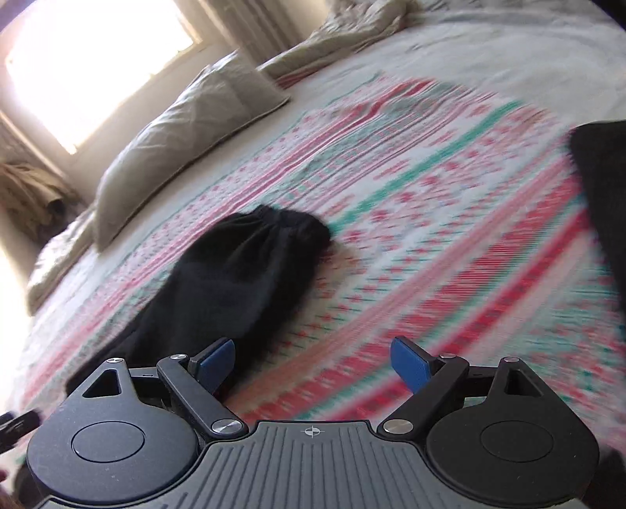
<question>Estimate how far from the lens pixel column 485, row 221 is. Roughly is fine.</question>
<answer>17 cm</answer>
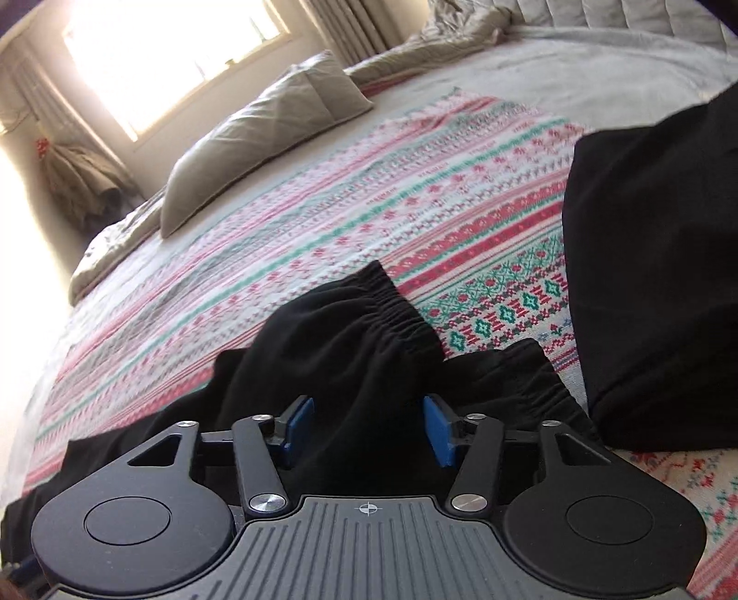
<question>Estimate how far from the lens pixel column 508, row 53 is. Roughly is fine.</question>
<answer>65 cm</answer>
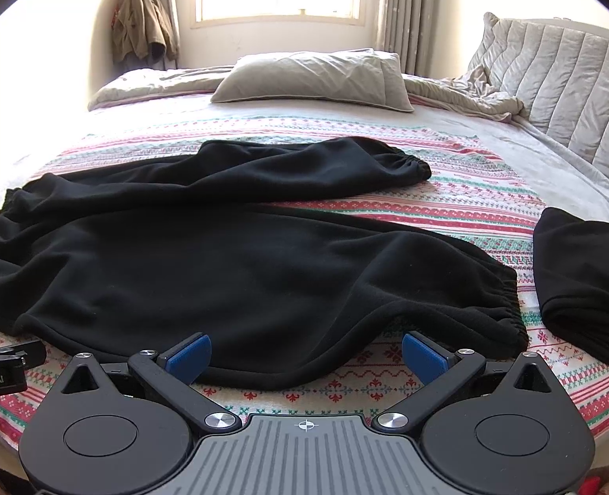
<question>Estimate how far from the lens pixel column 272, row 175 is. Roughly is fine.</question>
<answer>37 cm</answer>
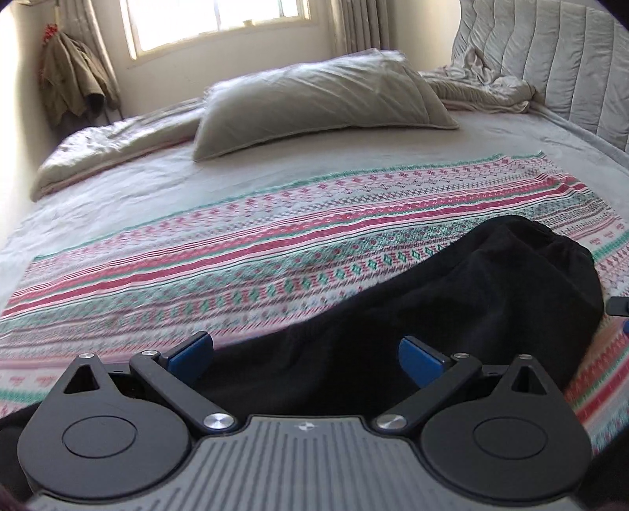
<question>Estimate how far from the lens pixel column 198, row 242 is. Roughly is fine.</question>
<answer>39 cm</answer>
